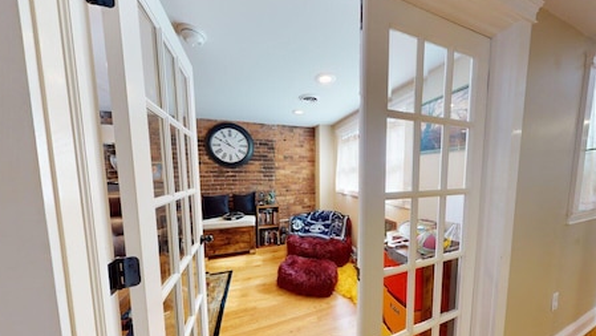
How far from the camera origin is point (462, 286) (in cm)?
107

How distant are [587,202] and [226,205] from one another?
3.95 meters

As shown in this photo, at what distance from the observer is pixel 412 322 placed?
963 mm

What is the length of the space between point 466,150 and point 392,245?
587 millimetres

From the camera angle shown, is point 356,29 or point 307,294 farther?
point 307,294

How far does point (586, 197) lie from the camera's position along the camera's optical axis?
1317 millimetres

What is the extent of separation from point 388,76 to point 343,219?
264 centimetres

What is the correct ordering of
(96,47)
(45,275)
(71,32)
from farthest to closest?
(96,47), (71,32), (45,275)

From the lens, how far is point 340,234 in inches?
124

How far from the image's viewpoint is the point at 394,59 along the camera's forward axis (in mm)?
1176

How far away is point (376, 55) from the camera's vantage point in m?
0.85

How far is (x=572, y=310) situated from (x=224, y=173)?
162 inches

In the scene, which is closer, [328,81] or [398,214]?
[398,214]

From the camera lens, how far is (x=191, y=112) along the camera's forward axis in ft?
4.67

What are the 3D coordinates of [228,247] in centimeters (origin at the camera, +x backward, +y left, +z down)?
(-352, 94, 118)

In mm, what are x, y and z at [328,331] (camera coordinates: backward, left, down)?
(-1732, -259, 1266)

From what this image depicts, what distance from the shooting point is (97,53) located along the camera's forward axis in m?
0.70

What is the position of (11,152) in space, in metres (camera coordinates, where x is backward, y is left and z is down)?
(-0.45, 0.46, -0.02)

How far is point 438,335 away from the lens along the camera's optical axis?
3.40 ft

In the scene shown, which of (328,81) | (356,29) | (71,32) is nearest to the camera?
(71,32)

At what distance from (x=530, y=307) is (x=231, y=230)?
129 inches

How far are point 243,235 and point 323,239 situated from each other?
1282 millimetres

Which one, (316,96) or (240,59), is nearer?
(240,59)
